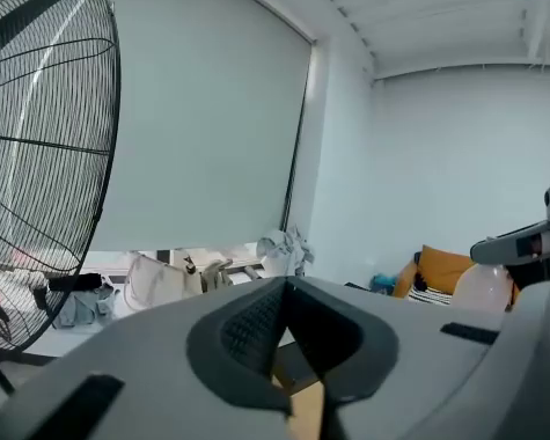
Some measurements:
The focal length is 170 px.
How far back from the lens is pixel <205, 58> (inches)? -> Looks like 28.9 in.
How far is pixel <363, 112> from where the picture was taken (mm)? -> That's 1518 mm.
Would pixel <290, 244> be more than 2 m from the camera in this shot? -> no
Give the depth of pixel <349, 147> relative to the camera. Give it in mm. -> Pixel <349, 147> sits about 1430 mm away.
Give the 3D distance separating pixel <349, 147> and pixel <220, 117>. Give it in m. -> That's roughly 1.138 m.
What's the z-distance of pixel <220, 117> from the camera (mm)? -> I'd say 916 mm.
